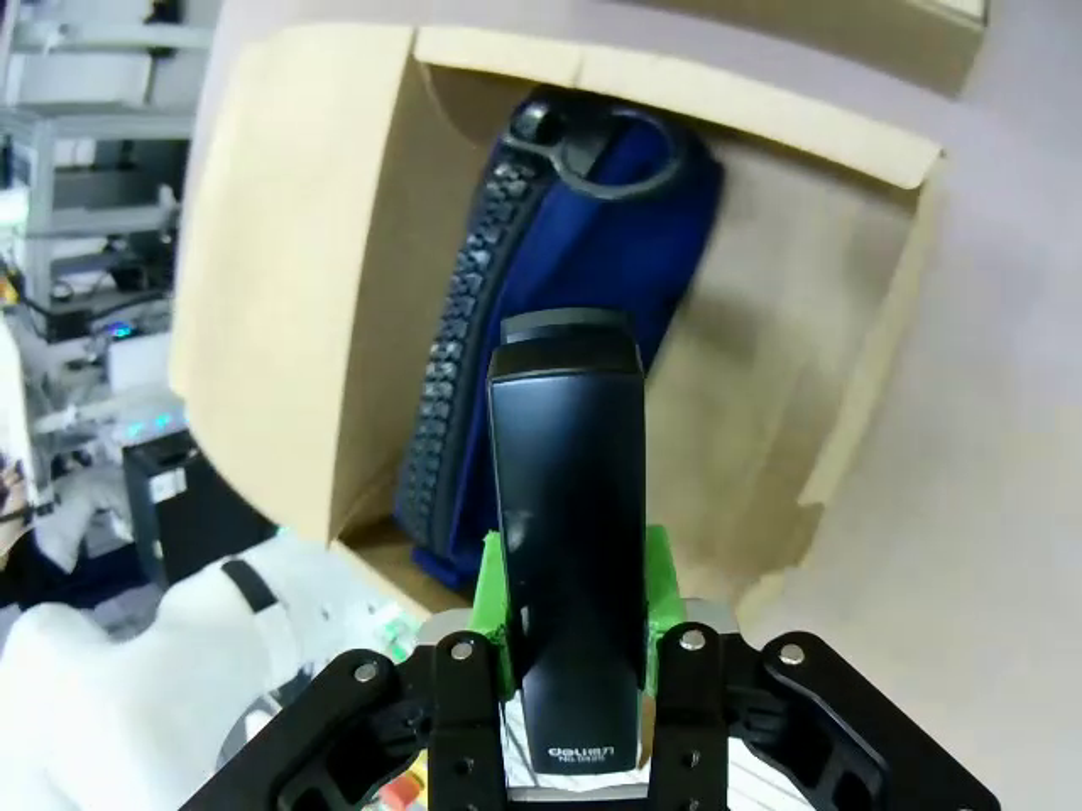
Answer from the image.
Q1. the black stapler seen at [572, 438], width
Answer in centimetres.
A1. About 3 cm across.

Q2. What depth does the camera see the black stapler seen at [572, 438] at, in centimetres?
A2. The camera is 11 cm from the black stapler seen at [572, 438].

